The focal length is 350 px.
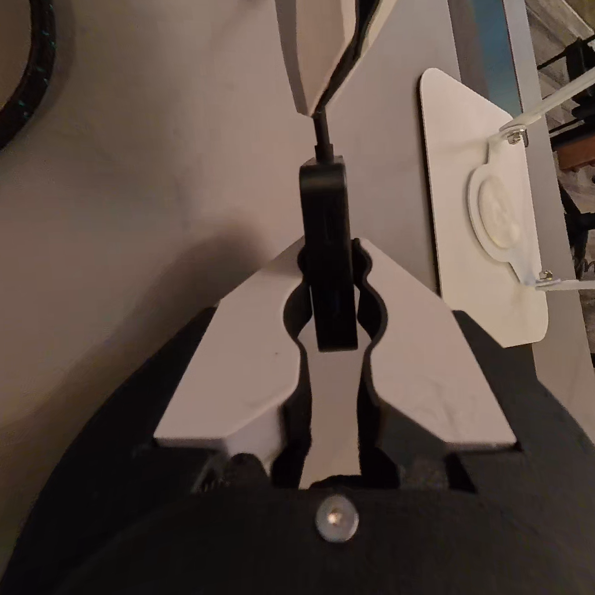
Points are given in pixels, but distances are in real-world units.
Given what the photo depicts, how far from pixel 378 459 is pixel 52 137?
0.20 meters

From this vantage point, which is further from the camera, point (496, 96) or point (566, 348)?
point (566, 348)

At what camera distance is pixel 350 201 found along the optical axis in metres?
0.21

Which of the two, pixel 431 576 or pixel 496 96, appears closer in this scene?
pixel 431 576

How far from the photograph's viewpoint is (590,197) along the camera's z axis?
2.33 m

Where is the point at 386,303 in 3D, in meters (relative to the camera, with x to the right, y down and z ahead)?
(0.025, 0.001, 0.095)

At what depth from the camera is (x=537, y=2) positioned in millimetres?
2218

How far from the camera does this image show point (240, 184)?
172 mm

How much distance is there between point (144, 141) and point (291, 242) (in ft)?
0.26

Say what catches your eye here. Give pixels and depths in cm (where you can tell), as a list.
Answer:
- switch [324, 210]: 9.6 cm
- braided cable [36, 36]

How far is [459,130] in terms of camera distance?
0.27 metres

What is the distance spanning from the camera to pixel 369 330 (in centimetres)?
10.7

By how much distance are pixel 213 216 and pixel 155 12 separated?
94 mm

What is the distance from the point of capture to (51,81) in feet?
0.45

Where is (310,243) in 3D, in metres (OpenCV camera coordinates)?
(0.005, -0.016, 0.100)

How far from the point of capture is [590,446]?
0.195 ft

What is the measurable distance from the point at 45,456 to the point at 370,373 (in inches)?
4.53

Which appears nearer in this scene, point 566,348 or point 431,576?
point 431,576
